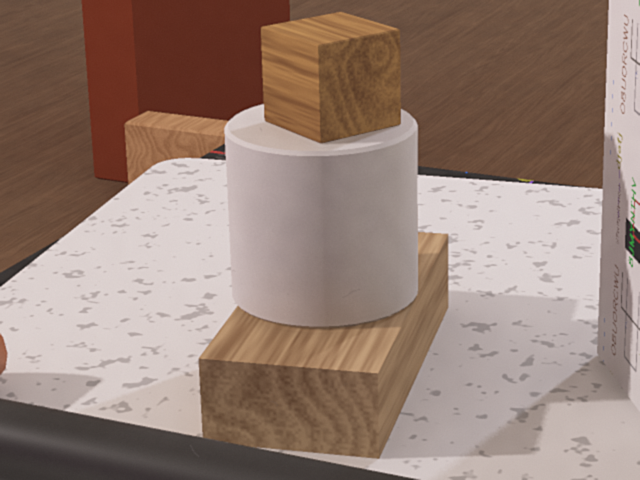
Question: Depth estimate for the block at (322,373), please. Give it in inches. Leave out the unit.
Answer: 21.2

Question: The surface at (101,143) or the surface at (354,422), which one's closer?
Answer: surface at (354,422)

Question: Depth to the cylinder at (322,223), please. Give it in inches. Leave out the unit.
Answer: 21.8

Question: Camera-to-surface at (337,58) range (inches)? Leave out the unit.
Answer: 21.5

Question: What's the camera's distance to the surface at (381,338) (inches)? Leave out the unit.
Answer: 22.0

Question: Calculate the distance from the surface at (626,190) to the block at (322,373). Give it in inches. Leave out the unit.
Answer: 4.6

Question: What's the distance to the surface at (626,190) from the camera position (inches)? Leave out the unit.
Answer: 22.2

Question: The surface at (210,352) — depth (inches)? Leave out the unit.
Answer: 21.7

